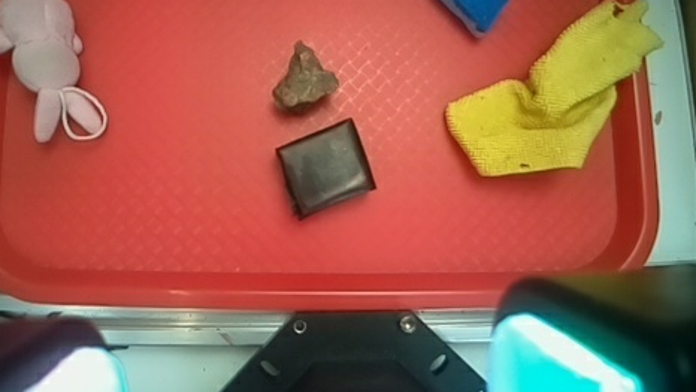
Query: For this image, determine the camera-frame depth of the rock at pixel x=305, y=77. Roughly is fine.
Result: 27 centimeters
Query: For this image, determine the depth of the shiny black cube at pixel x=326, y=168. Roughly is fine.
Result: 27 centimeters
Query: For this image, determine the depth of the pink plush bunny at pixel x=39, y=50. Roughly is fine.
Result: 27 centimeters
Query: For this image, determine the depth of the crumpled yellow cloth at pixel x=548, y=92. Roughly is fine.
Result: 28 centimeters
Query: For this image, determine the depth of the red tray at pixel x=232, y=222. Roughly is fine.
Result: 29 centimeters
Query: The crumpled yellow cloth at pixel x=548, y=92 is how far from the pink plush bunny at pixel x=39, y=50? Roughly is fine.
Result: 29 centimeters
